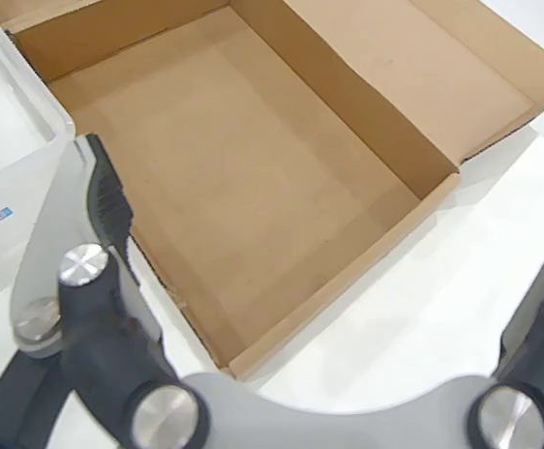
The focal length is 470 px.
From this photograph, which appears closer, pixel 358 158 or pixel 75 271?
pixel 75 271

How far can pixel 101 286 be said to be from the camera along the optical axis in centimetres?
9.1

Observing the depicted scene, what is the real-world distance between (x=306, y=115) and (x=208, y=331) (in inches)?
8.10

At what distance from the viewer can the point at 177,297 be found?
1.186ft

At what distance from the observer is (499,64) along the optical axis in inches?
19.08

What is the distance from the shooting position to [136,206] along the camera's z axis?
1.330 ft

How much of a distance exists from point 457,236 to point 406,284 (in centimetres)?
6.6

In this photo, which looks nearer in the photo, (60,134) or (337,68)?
(60,134)

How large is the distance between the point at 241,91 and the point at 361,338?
0.818 feet

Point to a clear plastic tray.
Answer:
(3, 68)

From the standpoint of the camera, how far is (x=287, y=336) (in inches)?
11.76

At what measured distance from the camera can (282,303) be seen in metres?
0.378

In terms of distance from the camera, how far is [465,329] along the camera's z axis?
0.375m

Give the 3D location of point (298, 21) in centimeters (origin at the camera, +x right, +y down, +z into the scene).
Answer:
(1.9, -18.9, 41.6)

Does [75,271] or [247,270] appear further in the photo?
[247,270]

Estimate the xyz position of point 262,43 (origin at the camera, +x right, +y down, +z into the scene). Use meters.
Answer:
(-0.016, -0.190, 0.476)

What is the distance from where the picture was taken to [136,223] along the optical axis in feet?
1.315
